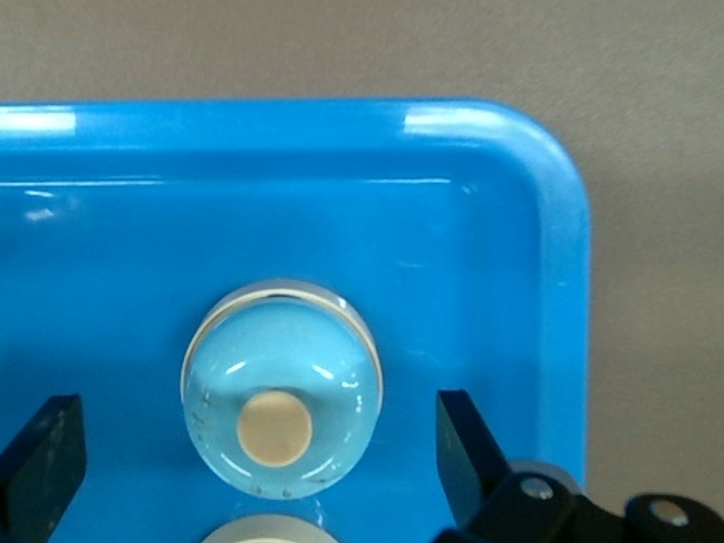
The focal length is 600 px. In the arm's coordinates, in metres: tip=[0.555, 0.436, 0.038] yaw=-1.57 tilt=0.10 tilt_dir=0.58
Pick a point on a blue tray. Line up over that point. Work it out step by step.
Blue tray: at (2, 259)
Spot straight below the gripper: (259, 402)
Gap right in the picture ≈ -0.090 m
Gap up in the picture ≈ 0.035 m
Picture right, in the arm's axes = (cos(yaw), sin(yaw)) = (cos(-1.57), sin(-1.57)) = (0.001, -1.000)
Picture up, in the arm's axes = (-sin(yaw), cos(yaw)) = (1.000, 0.001)
Move = gap right × picture right + gap up × picture up = -0.090 × (0.001, -1.000) + 0.035 × (1.000, 0.001) = (0.035, 0.090) m
Target = tip + move = (0.555, 0.436) + (0.035, 0.090) = (0.590, 0.526) m
Distance to move = √(0.035² + 0.090²) = 0.097 m
Lined up before moving (within 0.02 m)? 0.097 ≥ 0.02, so no
